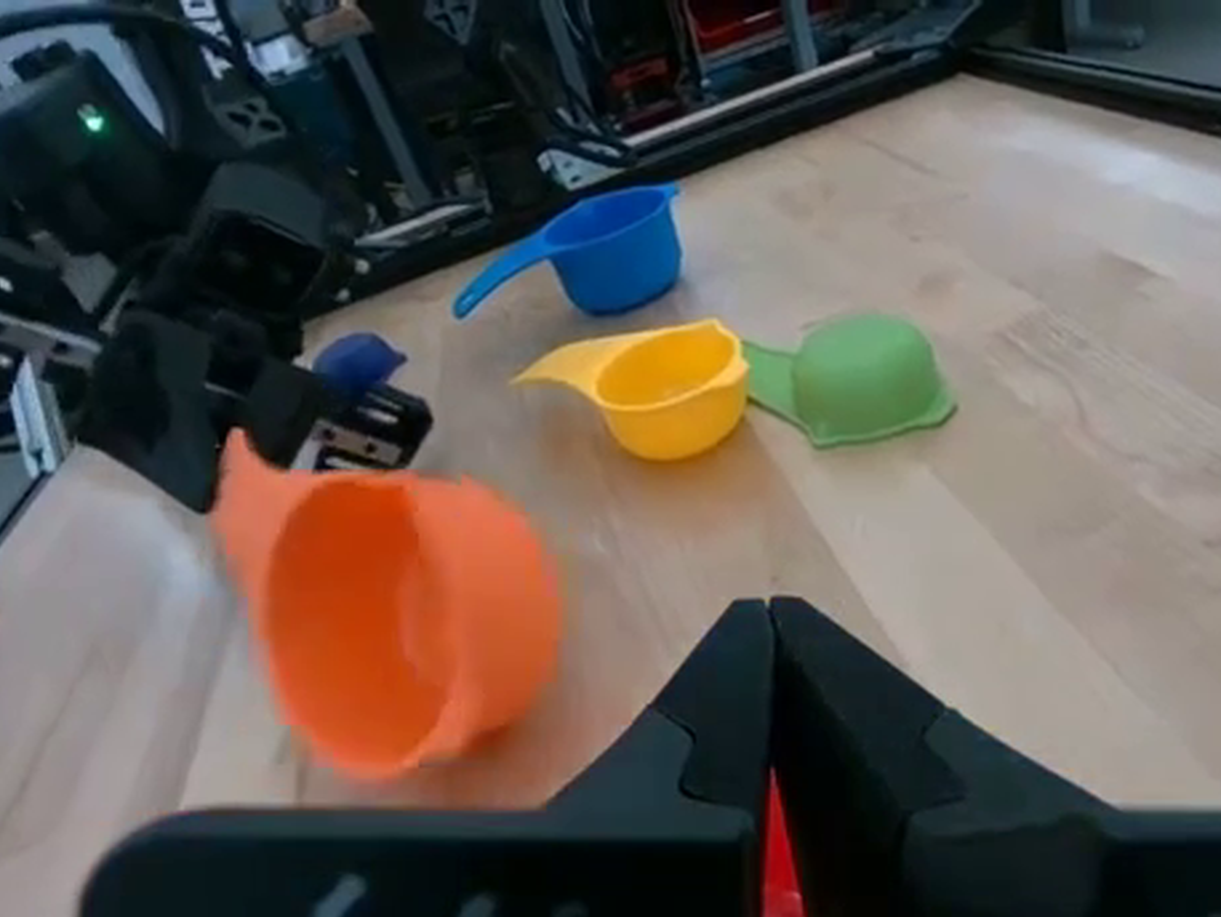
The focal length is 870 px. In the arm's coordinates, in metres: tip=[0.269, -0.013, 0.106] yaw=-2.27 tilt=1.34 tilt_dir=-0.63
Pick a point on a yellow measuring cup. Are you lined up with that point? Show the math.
Yellow measuring cup: pixel (659, 377)
Spot straight below the gripper: below the picture
Error right in the picture ~ -0.047 m
Error up in the picture ~ 0.257 m
Picture right, in the arm's axes = (cos(yaw), sin(yaw)) = (cos(-2.27), sin(-2.27)) = (-0.644, -0.765)
Picture up, in the arm's axes = (-sin(yaw), cos(yaw)) = (0.765, -0.644)
Move = error right * picture right + error up * picture up = -0.047 * (-0.644, -0.765) + 0.257 * (0.765, -0.644) = (0.227, -0.130) m
Target = tip + move = (0.269, -0.013) + (0.227, -0.130) = (0.496, -0.143) m
Distance to move = sqrt(0.227**2 + (-0.130)**2) = 0.262 m
Lined up (within 0.02 m)? 0.262 >= 0.02, so no
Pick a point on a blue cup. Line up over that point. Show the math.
Blue cup: pixel (611, 241)
Spot straight below the gripper: below the picture
Error right in the picture ~ -0.070 m
Error up in the picture ~ 0.389 m
Picture right, in the arm's axes = (cos(yaw), sin(yaw)) = (cos(-2.27), sin(-2.27)) = (-0.644, -0.765)
Picture up, in the arm's axes = (-sin(yaw), cos(yaw)) = (0.765, -0.644)
Move = error right * picture right + error up * picture up = -0.070 * (-0.644, -0.765) + 0.389 * (0.765, -0.644) = (0.343, -0.197) m
Target = tip + move = (0.269, -0.013) + (0.343, -0.197) = (0.612, -0.210) m
Distance to move = sqrt(0.343**2 + (-0.197)**2) = 0.396 m
Lined up before moving (within 0.02 m)? 0.396 >= 0.02, so no
